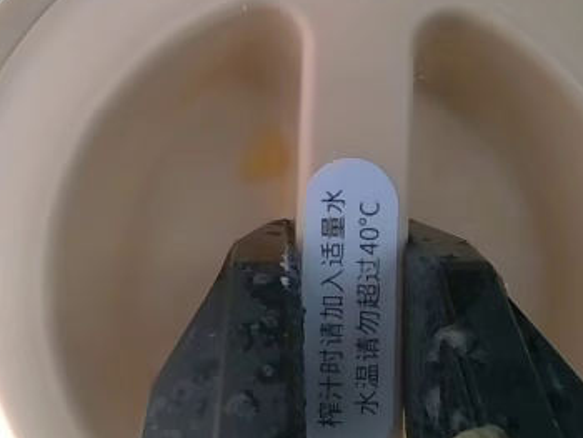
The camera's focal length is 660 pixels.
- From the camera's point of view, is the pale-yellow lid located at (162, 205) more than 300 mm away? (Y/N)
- N
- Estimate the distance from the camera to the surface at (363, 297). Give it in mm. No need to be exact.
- Around 89 mm
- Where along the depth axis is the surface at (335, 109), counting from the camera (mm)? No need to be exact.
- Around 94 mm
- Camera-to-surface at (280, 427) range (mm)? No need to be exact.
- Around 61 mm
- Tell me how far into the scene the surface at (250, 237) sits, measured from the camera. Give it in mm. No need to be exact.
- Around 93 mm
